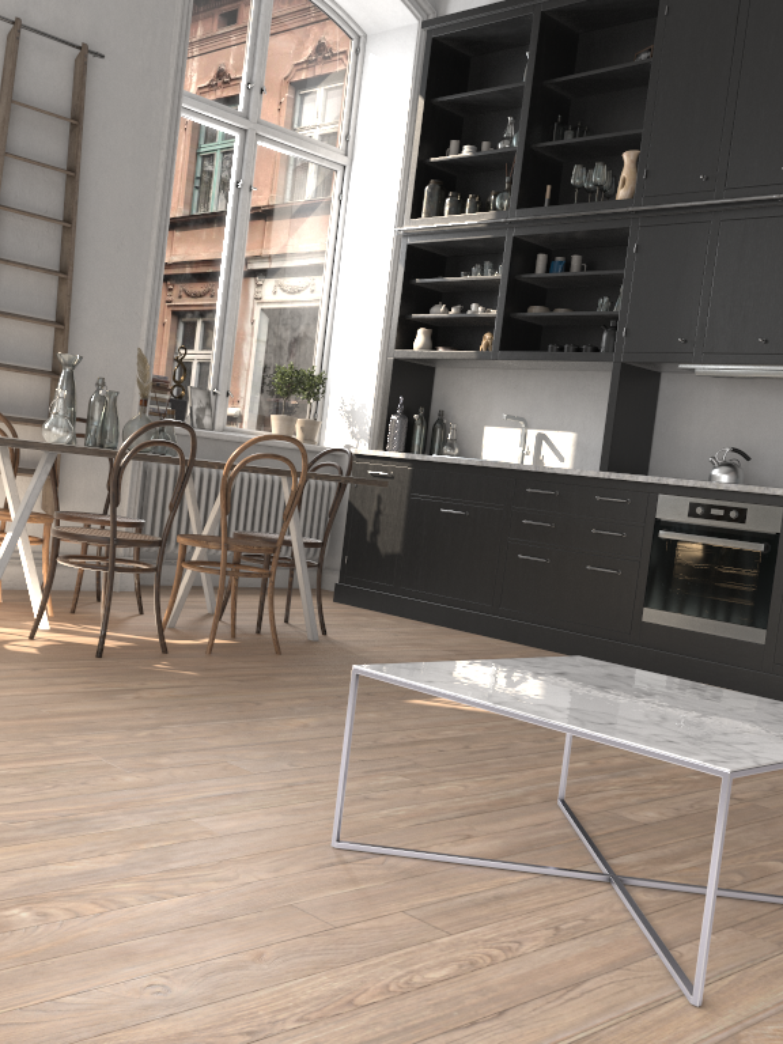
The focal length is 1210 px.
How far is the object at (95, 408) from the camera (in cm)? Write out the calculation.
Edge pixels: (99, 376), (93, 447)
True size ~ 30.5 cm
Size in pixels = sqrt((99 - 93)**2 + (447 - 376)**2) = 71 px
Depth = focal length * true size / size in pixels = 1210 * 30.5 / 71 = 519.8 cm
